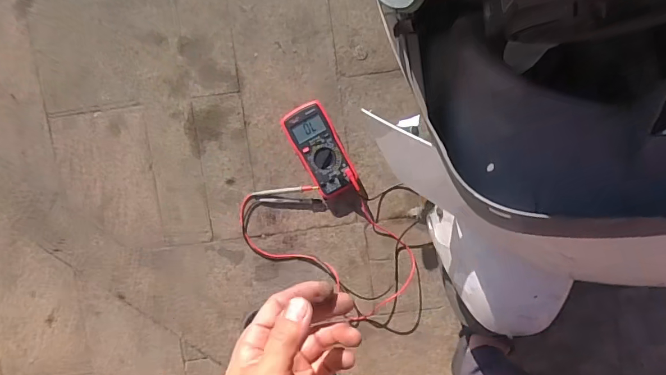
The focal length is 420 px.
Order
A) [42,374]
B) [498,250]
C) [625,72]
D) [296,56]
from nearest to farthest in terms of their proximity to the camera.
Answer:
[625,72]
[498,250]
[296,56]
[42,374]

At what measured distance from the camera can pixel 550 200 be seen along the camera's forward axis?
0.287 meters

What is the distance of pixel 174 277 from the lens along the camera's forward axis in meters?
0.884

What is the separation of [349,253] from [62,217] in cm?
61.9

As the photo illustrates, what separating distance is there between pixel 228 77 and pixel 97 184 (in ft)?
1.190

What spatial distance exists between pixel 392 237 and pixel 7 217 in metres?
0.823

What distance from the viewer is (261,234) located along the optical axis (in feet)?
2.864

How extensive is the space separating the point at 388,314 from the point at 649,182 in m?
0.678

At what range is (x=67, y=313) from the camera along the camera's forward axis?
3.011 feet

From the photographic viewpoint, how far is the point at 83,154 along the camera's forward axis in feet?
2.910

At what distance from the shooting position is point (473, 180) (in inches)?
12.45

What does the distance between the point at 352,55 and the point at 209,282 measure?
1.816ft

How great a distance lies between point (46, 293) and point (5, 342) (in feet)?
0.444

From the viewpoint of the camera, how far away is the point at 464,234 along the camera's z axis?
48.7 centimetres

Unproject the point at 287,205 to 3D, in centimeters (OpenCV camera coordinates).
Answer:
(-9.4, 3.7, 86.4)

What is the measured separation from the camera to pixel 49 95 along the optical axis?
0.878 metres

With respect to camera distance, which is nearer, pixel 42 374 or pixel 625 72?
pixel 625 72

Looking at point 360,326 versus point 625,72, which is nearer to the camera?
point 625,72

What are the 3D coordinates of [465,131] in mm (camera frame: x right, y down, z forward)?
(103, -44, 326)

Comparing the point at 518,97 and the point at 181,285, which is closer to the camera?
the point at 518,97

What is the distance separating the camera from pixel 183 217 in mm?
877

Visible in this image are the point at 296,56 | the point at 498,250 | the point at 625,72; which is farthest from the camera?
the point at 296,56

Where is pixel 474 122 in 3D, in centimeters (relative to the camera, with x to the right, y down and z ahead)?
(10.7, -4.9, 31.7)
